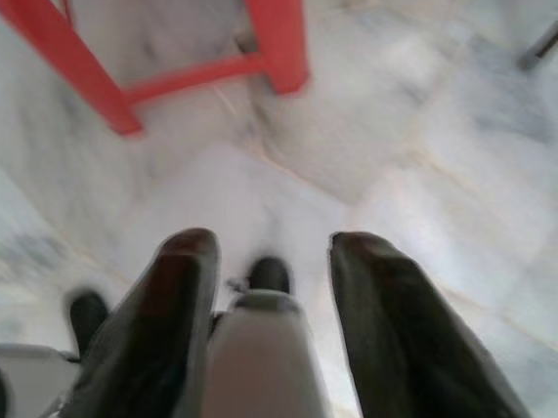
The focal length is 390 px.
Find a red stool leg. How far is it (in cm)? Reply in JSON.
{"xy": [28, 11], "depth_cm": 35.4}
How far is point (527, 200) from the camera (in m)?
0.592
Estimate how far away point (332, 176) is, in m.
0.617
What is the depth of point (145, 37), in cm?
66.1
